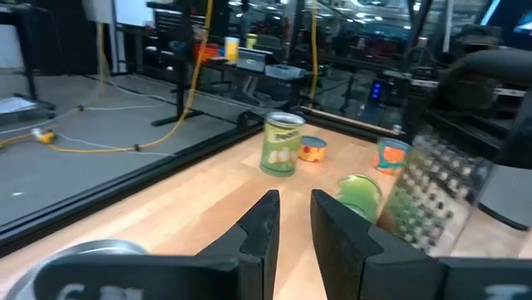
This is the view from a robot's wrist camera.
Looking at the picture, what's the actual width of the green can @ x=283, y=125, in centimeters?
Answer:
Around 6 cm, I'd say.
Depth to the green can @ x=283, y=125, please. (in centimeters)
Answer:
Maybe 44 cm.
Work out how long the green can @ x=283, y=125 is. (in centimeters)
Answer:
Roughly 11 cm.
